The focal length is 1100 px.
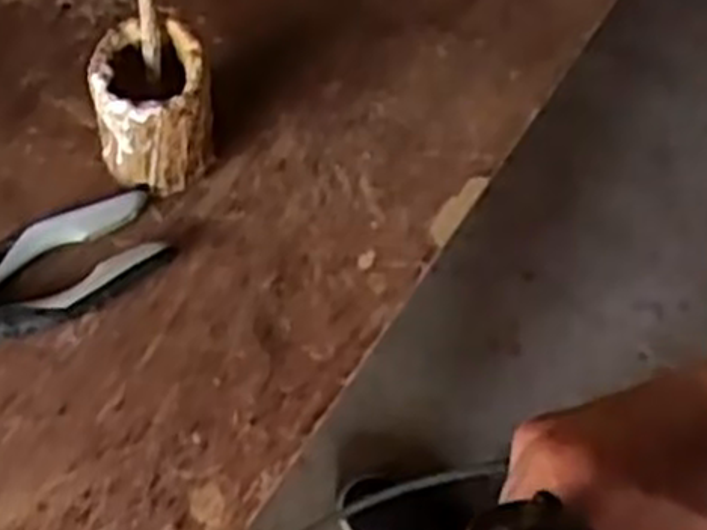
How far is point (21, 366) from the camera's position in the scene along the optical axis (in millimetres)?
591

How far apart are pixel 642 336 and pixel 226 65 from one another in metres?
0.869

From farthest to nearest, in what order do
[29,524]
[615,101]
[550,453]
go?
[615,101]
[29,524]
[550,453]

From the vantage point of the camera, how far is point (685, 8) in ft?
4.602

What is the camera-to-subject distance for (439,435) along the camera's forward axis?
4.349ft

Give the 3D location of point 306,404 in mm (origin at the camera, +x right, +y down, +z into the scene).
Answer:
(-26, 75, 601)

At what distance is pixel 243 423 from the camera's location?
23.44 inches

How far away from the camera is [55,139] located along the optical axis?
64.7 centimetres

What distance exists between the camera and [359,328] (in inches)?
24.54

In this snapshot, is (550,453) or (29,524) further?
(29,524)

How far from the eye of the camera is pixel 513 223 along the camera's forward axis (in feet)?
4.576

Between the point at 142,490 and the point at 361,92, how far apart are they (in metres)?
0.273

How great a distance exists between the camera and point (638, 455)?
35.3 cm

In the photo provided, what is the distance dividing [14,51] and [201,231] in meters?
0.173

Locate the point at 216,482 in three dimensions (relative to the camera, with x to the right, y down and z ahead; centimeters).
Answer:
(-7.3, 11.4, 57.9)

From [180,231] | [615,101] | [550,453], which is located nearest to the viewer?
[550,453]

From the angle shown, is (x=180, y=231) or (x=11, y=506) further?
(x=180, y=231)

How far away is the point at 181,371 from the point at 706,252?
0.996 m

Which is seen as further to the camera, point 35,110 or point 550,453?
point 35,110

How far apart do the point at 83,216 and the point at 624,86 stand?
3.099ft

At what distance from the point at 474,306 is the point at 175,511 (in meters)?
0.842

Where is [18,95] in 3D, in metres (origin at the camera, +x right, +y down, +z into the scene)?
(-0.206, -0.105, 0.657)

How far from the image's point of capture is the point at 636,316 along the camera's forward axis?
1411 mm
